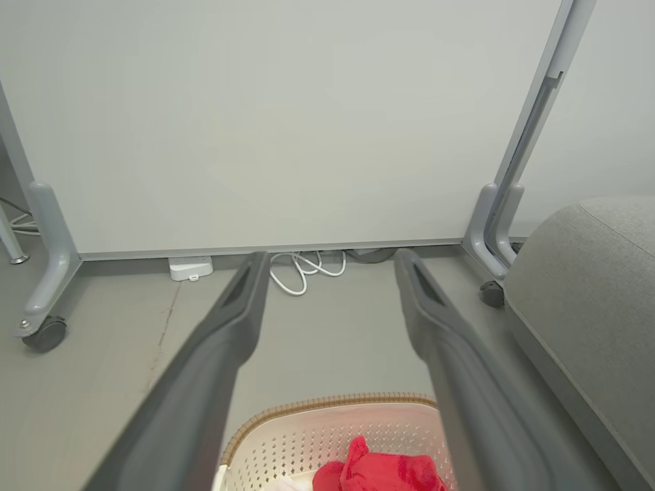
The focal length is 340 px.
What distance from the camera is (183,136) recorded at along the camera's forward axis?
60.5 cm

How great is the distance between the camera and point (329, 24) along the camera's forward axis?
536 millimetres

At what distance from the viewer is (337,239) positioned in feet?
2.65

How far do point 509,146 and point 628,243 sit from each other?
0.38 metres

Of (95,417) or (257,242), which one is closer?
(95,417)

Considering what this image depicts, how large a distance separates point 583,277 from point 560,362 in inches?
5.77

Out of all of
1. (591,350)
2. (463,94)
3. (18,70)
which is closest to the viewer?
(591,350)

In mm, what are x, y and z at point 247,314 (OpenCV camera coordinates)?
(-20, 18, 86)

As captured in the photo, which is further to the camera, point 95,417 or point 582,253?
point 95,417

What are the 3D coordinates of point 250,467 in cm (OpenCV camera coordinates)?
(-9.1, 26.3, 39.8)

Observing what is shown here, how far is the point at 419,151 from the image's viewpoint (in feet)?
2.31

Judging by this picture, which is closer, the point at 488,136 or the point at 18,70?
the point at 18,70

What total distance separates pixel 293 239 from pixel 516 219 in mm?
605

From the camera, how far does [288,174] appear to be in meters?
0.69

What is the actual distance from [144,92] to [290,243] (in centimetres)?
41.0

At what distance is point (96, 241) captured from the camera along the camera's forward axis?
70.3 centimetres

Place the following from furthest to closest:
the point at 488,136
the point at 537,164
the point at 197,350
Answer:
the point at 537,164 > the point at 488,136 > the point at 197,350

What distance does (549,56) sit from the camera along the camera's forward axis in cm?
62.6

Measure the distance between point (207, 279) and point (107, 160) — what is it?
321 mm

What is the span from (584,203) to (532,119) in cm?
27.9

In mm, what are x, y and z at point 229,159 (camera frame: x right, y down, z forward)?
(-189, -168, 645)

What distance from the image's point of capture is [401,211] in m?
0.79

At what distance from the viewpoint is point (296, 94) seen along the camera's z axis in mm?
594
